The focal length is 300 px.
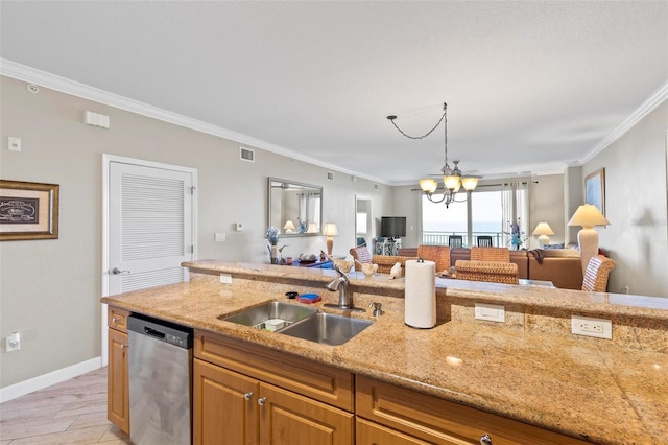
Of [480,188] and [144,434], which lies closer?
[144,434]

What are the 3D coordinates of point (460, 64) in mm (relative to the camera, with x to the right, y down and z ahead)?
(1015, -1266, 2416)

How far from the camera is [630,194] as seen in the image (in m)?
3.80

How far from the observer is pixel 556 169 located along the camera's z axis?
7176mm

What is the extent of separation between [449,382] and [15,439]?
287cm

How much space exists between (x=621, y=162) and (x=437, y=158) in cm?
268

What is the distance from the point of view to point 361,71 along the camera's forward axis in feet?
8.37

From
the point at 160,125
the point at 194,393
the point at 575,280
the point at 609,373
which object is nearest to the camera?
the point at 609,373

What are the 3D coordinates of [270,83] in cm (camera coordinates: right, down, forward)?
(-58, -128, 276)

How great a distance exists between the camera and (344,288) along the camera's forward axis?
5.84ft

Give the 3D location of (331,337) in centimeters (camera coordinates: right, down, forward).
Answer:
(-1, 66, 172)

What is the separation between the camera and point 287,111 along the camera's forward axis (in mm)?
3467

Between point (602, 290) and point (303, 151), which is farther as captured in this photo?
point (303, 151)

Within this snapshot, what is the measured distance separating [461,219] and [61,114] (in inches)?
344

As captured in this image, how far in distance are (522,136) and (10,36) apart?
5.59 meters

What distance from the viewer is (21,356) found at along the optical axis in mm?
2486

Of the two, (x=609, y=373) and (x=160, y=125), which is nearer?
(x=609, y=373)

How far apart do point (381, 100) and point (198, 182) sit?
246 cm

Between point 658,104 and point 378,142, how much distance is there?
3135mm

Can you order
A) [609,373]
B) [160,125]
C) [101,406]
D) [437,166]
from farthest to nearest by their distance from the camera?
1. [437,166]
2. [160,125]
3. [101,406]
4. [609,373]

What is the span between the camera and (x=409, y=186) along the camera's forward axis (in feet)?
31.7

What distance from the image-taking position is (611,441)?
74 cm

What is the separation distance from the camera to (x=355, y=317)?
166 cm
